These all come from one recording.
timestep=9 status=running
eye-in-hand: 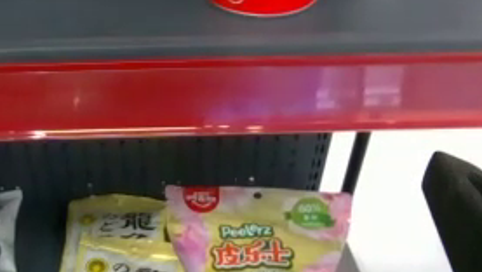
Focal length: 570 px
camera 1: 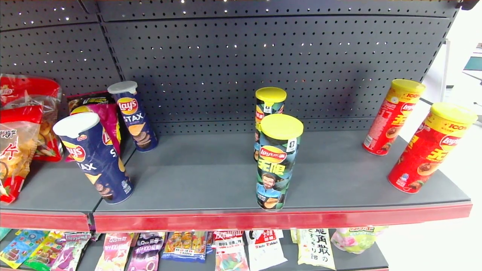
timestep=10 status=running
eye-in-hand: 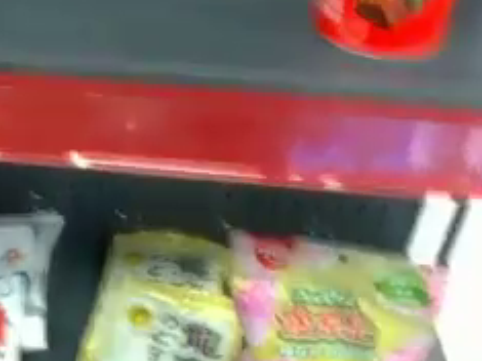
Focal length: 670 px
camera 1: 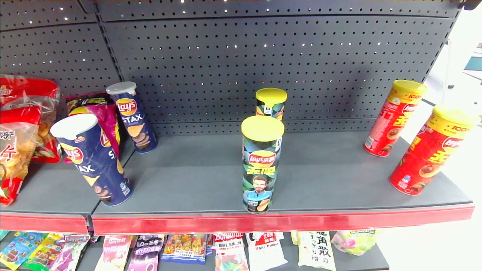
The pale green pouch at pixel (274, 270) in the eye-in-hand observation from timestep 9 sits 0.58 m from the camera.
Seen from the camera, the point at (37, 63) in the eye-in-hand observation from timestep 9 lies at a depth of 0.28 m.
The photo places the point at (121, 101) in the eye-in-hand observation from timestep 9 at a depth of 0.29 m.
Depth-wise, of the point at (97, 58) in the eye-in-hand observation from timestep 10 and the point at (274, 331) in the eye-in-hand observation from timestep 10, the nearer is the point at (97, 58) in the eye-in-hand observation from timestep 10.
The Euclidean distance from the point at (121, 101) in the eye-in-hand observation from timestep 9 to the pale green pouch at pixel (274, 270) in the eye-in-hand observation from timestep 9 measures 0.34 m.
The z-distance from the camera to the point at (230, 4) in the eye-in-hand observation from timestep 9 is 0.32 m.
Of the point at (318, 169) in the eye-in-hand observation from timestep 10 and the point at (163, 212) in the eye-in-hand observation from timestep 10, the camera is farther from the point at (163, 212) in the eye-in-hand observation from timestep 10.
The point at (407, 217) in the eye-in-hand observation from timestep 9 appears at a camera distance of 1.59 m.
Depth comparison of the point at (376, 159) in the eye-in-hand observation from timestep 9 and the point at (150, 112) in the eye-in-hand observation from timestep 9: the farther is the point at (376, 159) in the eye-in-hand observation from timestep 9.
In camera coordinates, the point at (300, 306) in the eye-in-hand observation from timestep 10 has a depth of 0.57 m.
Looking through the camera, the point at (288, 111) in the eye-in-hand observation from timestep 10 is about 0.30 m away.
